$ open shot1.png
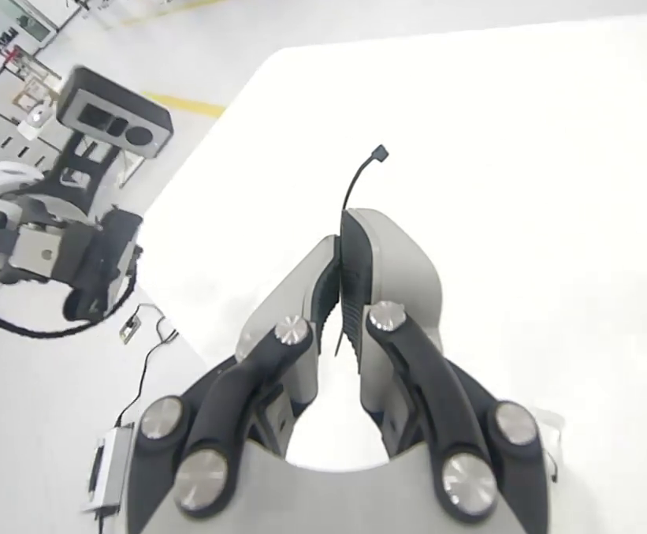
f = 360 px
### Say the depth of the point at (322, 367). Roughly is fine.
It's 15 inches away.

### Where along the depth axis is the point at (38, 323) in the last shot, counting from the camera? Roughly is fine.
Close to 90 inches.

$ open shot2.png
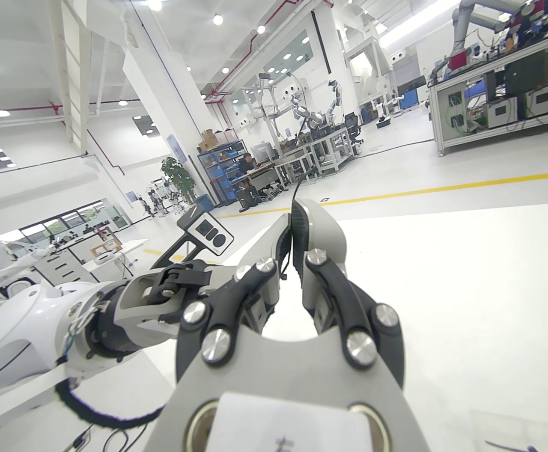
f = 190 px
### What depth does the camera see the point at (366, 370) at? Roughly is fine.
Around 2 inches.

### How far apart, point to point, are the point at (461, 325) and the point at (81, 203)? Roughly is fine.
Estimated: 319 inches.

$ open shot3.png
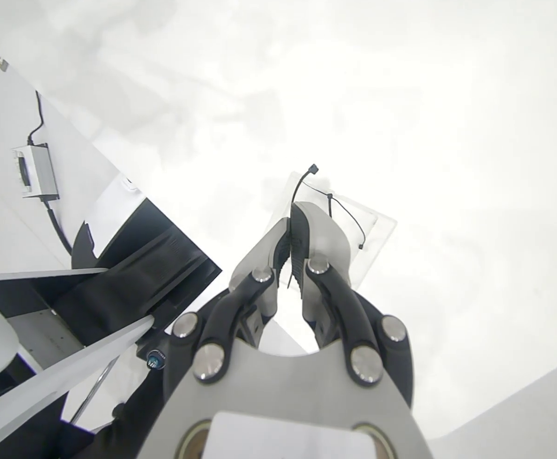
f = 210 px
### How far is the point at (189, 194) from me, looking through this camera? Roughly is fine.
Looks like 9 inches.

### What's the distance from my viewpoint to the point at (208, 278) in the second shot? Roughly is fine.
Around 6 inches.

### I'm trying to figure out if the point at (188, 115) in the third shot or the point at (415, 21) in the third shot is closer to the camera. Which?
The point at (415, 21) in the third shot, it seems.

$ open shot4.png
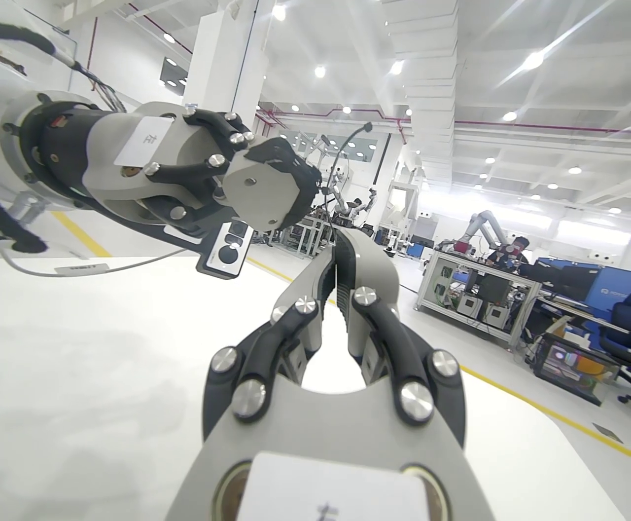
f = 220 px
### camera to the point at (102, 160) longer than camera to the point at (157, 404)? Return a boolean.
False

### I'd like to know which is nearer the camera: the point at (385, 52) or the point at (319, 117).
the point at (385, 52)

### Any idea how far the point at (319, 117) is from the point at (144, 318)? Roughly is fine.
It's about 291 inches.

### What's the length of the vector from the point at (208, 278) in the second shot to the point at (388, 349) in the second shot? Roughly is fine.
About 5 inches.

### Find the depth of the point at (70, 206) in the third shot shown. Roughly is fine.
Its depth is about 44 inches.

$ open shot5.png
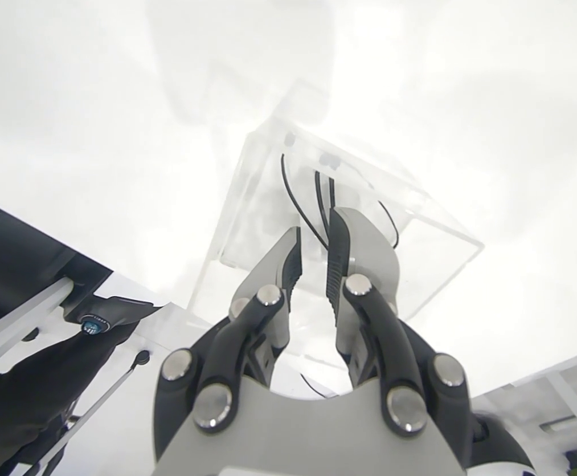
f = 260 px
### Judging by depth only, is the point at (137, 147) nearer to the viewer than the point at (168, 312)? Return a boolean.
True

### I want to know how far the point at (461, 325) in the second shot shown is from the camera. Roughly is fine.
Around 11 inches.

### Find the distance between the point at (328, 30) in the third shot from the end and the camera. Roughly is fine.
About 7 inches.

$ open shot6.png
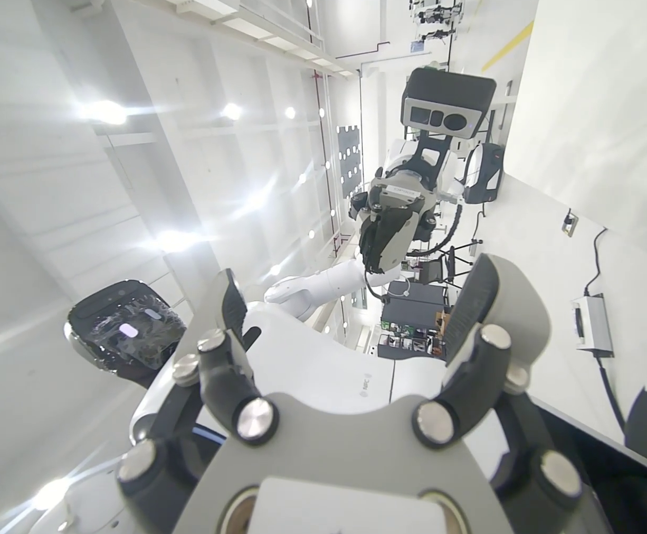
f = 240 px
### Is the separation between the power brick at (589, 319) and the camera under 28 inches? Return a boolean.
False

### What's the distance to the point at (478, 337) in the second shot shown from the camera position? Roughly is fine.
The point at (478, 337) in the second shot shown sits about 10 inches away.

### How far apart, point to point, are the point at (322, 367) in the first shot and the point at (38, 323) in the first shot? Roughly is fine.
Looks like 102 inches.

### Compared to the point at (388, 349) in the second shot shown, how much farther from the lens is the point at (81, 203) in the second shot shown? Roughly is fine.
213 inches behind.

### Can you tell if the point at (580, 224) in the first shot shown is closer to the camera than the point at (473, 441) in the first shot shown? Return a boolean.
False

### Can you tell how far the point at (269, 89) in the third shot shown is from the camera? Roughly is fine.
It's roughly 8 inches from the lens.

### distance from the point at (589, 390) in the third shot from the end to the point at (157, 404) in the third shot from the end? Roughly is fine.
About 139 inches, straight-line.

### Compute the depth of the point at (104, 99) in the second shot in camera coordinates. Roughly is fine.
Roughly 212 inches from the viewpoint.

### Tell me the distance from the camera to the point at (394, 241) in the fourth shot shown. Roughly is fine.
259 inches.

